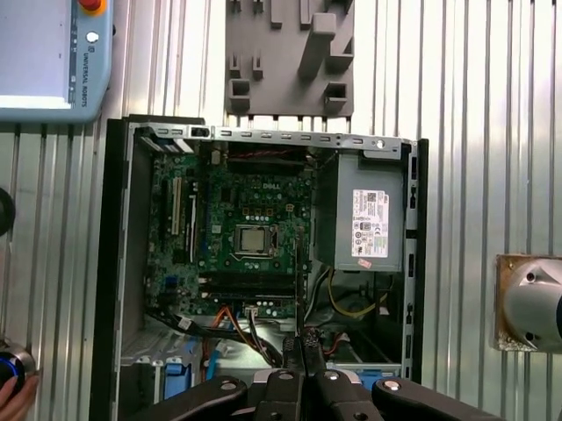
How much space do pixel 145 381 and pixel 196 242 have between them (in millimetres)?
175

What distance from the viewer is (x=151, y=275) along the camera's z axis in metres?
0.52

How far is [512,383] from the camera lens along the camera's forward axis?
22.55 inches

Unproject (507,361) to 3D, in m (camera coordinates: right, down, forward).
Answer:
(0.381, 0.245, 0.574)

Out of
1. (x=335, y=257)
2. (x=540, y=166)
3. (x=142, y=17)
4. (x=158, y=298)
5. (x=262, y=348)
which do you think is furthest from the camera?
(x=540, y=166)

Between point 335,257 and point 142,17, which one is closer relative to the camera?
point 335,257

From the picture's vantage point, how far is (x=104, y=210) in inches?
14.51

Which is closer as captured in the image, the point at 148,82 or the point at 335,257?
the point at 335,257

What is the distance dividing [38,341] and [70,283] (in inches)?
3.99

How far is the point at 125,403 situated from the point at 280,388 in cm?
35.7

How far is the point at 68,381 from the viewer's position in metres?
0.53

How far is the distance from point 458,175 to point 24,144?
69.9 centimetres

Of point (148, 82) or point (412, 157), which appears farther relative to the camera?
point (148, 82)

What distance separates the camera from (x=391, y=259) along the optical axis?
40.4 cm

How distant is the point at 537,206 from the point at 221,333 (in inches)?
22.03

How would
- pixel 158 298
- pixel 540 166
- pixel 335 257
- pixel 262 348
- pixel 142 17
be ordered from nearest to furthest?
pixel 335 257
pixel 262 348
pixel 158 298
pixel 142 17
pixel 540 166

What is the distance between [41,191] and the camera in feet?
1.75

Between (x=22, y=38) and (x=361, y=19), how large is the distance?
52.4cm

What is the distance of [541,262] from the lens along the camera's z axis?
0.55 m

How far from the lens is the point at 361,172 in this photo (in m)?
0.41

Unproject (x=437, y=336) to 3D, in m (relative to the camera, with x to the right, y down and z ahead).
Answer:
(0.259, 0.199, 0.568)

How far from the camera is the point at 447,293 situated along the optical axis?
1.876ft

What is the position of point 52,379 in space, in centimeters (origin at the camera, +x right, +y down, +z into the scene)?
(-34.9, 25.2, 52.7)
